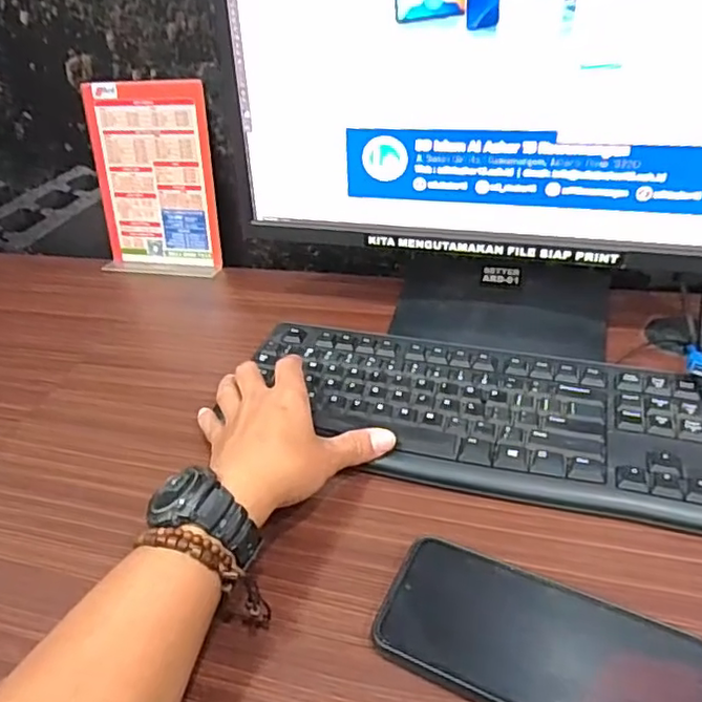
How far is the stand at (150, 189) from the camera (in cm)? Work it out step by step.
Edge pixels: (140, 80), (163, 274)
Physical size ≈ 22.8 cm
Size in pixels = √((163 − 140)² + (274 − 80)²) = 195 px
Focal length ≈ 620 px
Depth = focal length × physical size ÷ size in pixels = 620 × 22.8 ÷ 195 = 72.5 cm
